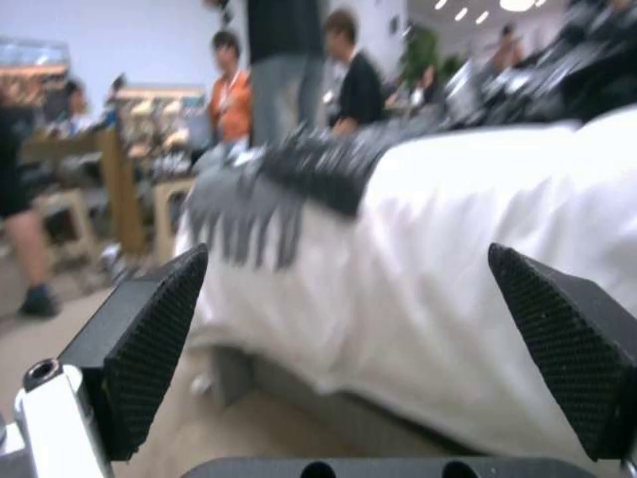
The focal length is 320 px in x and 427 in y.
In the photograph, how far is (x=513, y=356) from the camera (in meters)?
0.339

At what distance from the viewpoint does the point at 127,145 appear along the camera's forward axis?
1939 millimetres

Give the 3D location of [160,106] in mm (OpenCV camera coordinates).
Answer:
(-1003, -628, 2032)

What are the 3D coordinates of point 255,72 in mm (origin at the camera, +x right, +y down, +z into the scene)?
(-270, -518, 1339)

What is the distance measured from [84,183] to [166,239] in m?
1.418

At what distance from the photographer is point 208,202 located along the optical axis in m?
0.781

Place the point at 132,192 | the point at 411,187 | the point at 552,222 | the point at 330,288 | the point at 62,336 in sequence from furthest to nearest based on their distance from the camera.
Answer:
the point at 132,192, the point at 62,336, the point at 330,288, the point at 411,187, the point at 552,222

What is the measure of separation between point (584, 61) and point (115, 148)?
8.286 feet

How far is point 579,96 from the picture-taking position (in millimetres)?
485

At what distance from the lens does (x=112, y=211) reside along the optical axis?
7.710 feet

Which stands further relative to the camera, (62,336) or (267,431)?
(62,336)

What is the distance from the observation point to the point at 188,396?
1.014 metres

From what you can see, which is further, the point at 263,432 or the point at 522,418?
the point at 263,432

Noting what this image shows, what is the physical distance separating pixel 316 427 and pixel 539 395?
2.082 ft

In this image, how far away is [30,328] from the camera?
1.495 meters

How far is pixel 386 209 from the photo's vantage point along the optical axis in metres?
0.433

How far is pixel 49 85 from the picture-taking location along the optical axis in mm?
2356

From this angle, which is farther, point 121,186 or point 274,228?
point 121,186

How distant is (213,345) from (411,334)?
664 mm

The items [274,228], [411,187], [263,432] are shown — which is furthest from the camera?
[263,432]

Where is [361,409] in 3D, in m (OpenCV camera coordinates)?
(0.096, 0.294, 0.747)

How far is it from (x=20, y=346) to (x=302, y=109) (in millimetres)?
1407

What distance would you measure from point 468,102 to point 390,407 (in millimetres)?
682
